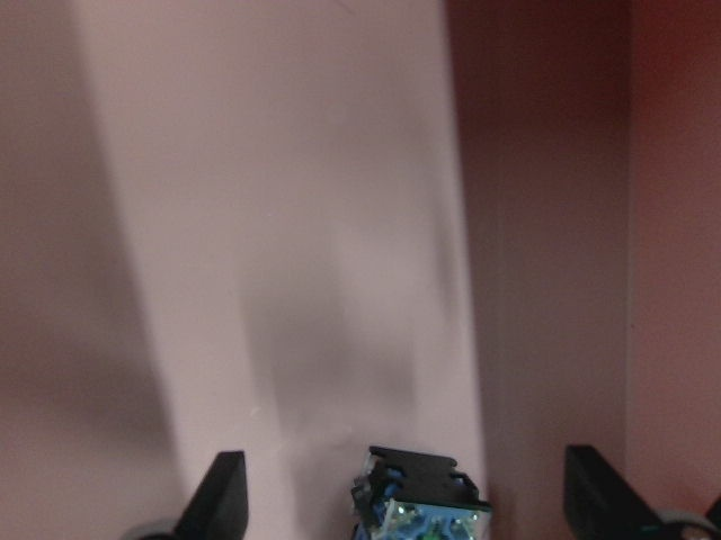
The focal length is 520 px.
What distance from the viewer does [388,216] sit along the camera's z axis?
0.157 m

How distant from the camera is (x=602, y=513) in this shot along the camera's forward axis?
0.122m

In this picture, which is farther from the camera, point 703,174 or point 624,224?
point 624,224

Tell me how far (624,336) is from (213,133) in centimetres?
15.2

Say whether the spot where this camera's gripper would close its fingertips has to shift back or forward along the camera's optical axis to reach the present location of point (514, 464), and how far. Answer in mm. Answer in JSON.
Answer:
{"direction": "forward", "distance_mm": 27}

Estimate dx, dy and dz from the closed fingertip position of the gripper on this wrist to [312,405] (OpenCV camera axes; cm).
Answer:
(-2.8, -1.5, 0.6)

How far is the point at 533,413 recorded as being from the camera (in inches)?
7.26

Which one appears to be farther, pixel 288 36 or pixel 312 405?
pixel 312 405

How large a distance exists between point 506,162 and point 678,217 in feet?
0.177

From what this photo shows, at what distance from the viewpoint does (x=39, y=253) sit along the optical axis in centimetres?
14.0

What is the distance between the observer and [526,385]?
18.1 centimetres

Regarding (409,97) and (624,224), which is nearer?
(409,97)

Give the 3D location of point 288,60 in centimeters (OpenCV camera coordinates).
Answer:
(-2.0, -5.7, 14.1)

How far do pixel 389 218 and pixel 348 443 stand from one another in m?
0.075

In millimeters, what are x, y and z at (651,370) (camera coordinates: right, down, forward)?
(100, 34, 180)

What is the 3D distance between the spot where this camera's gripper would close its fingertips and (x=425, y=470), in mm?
12

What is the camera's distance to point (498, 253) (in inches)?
6.57

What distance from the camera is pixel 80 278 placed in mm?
143

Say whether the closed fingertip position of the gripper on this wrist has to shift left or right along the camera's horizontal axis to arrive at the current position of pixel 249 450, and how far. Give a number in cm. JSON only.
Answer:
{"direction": "left", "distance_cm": 4.8}

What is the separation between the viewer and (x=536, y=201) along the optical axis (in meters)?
0.165

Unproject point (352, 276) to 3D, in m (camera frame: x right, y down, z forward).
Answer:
(-0.003, 0.001, 0.159)

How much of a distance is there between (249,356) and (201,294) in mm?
24

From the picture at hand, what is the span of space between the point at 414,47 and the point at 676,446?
15.5 centimetres

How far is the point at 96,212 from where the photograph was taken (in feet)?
0.460

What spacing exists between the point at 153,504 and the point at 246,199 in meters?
0.100
